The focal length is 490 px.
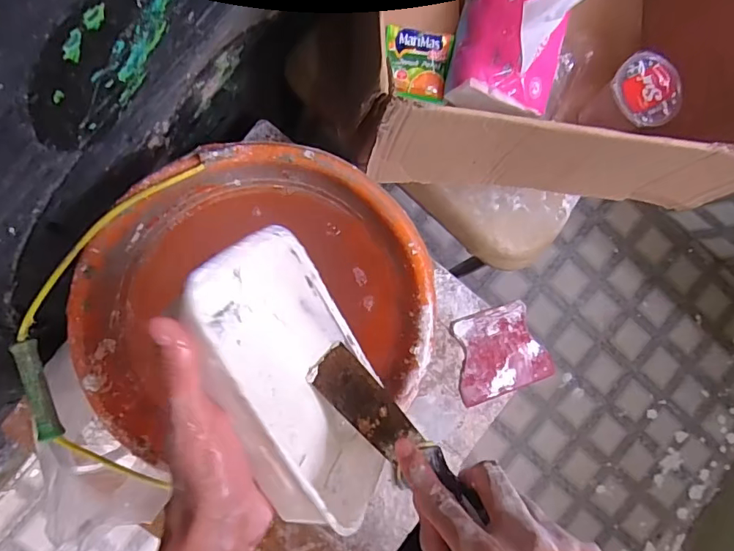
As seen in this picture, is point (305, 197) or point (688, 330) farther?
point (688, 330)

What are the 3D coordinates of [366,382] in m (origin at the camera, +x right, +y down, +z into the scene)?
(0.000, 0.073, 0.332)

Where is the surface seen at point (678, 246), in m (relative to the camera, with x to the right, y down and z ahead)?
(0.710, -0.066, 1.108)

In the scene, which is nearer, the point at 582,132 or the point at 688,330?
the point at 582,132

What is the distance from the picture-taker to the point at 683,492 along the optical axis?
1.155 m

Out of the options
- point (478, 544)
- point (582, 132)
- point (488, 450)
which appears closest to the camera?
point (478, 544)

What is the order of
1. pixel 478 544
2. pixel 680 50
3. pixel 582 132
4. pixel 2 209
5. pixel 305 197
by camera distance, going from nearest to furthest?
pixel 478 544 → pixel 2 209 → pixel 582 132 → pixel 305 197 → pixel 680 50

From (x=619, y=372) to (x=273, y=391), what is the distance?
1.037 m

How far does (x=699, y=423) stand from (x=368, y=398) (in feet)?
3.814

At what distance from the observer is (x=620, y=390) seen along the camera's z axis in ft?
3.682

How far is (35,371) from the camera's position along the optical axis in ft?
1.160

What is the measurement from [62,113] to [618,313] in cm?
111.6

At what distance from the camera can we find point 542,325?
109.3cm

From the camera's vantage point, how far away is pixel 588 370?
1115 millimetres

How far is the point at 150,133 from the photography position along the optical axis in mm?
437

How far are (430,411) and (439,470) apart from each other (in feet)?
0.995

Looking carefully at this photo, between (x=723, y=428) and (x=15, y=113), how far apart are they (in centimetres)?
144.0

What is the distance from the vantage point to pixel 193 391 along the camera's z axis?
0.812 ft

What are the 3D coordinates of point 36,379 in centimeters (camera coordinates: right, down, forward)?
(-24.0, 7.5, 35.3)

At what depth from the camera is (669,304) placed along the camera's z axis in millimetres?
1124

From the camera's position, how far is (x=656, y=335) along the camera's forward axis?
1.120 metres

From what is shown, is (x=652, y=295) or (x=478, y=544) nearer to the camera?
(x=478, y=544)
